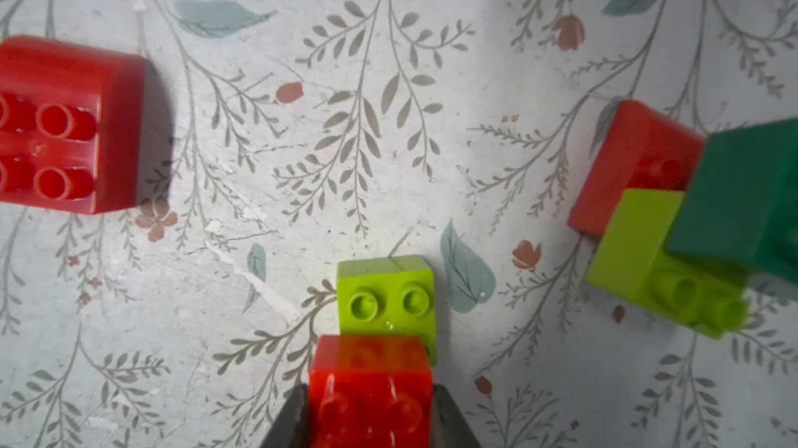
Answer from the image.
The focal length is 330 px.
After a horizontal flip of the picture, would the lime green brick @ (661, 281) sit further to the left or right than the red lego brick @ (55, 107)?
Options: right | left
left
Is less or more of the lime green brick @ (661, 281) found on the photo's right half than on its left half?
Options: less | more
more
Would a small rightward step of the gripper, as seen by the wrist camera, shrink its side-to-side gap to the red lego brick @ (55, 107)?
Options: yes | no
no
